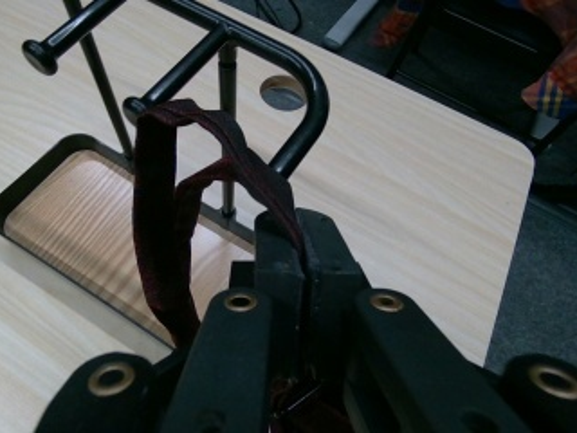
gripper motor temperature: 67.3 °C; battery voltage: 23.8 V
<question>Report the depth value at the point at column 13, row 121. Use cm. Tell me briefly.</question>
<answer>Roughly 33 centimeters from the viewpoint.</answer>
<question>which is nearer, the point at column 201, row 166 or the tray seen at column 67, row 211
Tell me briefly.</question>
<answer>It looks like the tray seen at column 67, row 211 is nearer.</answer>
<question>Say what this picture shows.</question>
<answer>It shows a gripper's jaws closed on a dark strap beside a black metal rack on a pale wooden table.</answer>
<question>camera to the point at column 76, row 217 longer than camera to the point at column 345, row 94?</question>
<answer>no</answer>
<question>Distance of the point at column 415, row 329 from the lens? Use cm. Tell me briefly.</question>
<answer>I'd estimate 7 centimeters.</answer>
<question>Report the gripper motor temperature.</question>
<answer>67.3 °C</answer>
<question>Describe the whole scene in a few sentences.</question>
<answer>A black gripper holds a dark reddish strap above a light wood-grain table. Behind it stands a black metal rack with rounded pegs and a wood-coloured base. Dark carpet and some plaid fabric are visible beyond the table.</answer>
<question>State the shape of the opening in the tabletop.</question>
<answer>The opening is round.</answer>
